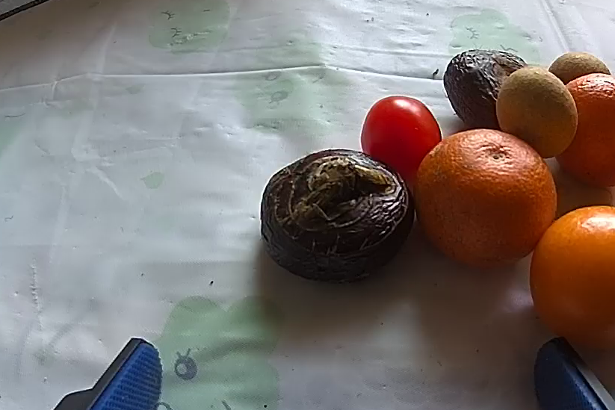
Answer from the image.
if the fingers only open to 20 millimeters, is the dark wrinkled fruit at (338, 213) narrow enough for them?
no
in the picture, is the red tomato at (400, 129) down or up relative to the dark wrinkled fruit at (338, 213)?
up
